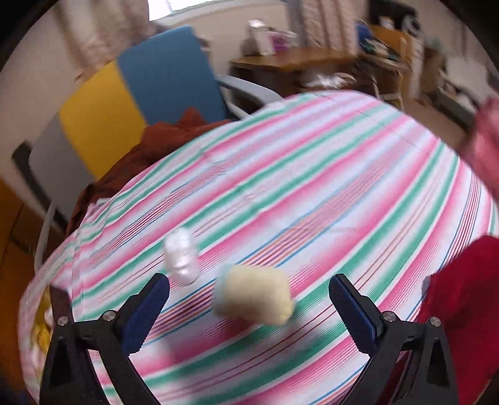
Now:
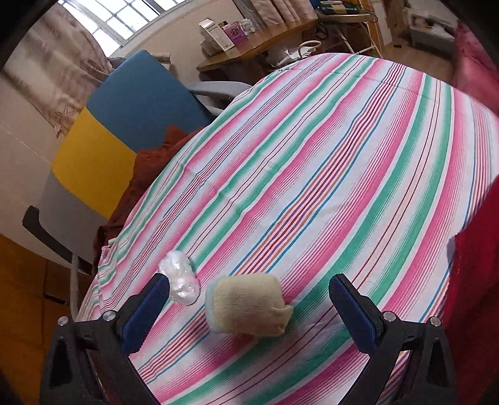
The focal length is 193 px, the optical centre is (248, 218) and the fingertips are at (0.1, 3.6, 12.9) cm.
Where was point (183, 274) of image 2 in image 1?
[188, 253]
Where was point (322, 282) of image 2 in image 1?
[321, 287]
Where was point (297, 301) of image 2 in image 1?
[298, 299]
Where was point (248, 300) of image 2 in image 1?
[260, 289]
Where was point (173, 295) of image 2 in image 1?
[172, 271]
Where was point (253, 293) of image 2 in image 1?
[265, 283]
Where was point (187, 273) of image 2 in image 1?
[192, 253]
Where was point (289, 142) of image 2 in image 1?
[313, 162]
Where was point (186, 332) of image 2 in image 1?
[178, 309]
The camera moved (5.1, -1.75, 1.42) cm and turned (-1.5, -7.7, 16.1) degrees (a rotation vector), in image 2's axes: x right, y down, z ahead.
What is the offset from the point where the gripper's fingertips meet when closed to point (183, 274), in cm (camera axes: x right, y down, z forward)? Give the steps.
Same point in image 1: (188, 253)
Lens distortion: too large to triangulate
Depth by eye: about 21.2 cm
Right of the camera: about -7.7 cm
Down from the camera: about 6.7 cm
Offset = (right, down, depth) - fingertips = (-7.7, 6.7, 21.2) - (0.1, 3.6, 12.9) = (-7.8, 3.1, 8.3) cm
Would the fingertips close on that exact spot? no
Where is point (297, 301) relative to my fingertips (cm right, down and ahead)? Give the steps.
Same point in image 1: (298, 299)
Lens distortion: small
With the camera's turn undone = (298, 299) rotated by (1.5, 7.7, -16.1) degrees = (347, 276)
Parallax in x = 347 - 297 = 50 px
Pixels from centre = 347 - 248 = 99 px
Depth = (focal length * move right - pixels from centre * move ahead) / parallax = (193 * 5.1 - 99 * 1.42) / 50 = (984.3 - 140.58) / 50 = 843.72 / 50 = 16.9 cm
Right of the camera: about 4.7 cm
Down from the camera: about 8.0 cm
Offset = (right, down, depth) - fingertips = (4.7, 8.0, 16.9) - (0.1, 3.6, 12.9) = (4.6, 4.4, 4.0) cm
Would the fingertips close on that exact spot? no
